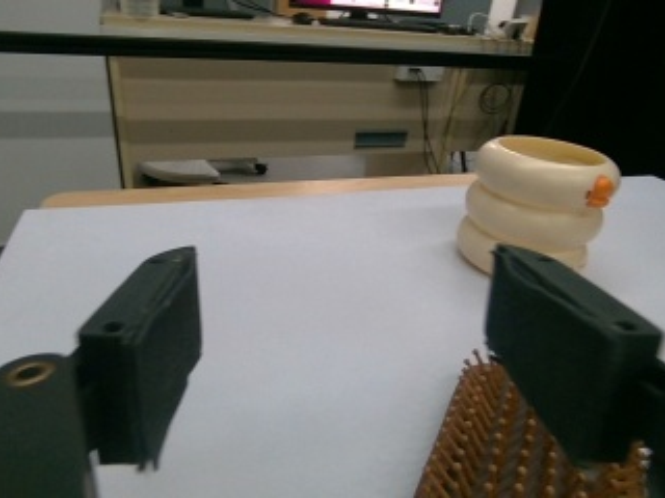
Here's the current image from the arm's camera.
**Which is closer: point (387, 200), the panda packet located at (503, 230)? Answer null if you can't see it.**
null

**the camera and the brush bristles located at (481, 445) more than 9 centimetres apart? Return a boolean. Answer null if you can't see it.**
true

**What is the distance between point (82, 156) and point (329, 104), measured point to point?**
It's about 81.3 centimetres.

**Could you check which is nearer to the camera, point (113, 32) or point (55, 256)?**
Point (55, 256) is closest.

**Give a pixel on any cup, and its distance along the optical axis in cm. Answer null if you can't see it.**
(539, 204), 33.4 centimetres

